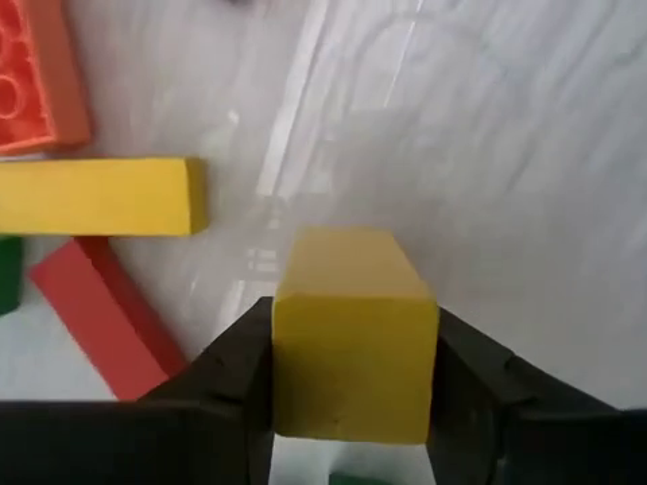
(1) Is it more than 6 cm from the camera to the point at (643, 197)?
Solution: yes
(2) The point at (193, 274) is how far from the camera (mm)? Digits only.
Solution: 156
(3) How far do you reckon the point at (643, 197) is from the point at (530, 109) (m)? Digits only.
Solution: 0.044
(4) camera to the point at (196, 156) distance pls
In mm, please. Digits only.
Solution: 148
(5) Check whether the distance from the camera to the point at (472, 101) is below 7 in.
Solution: yes
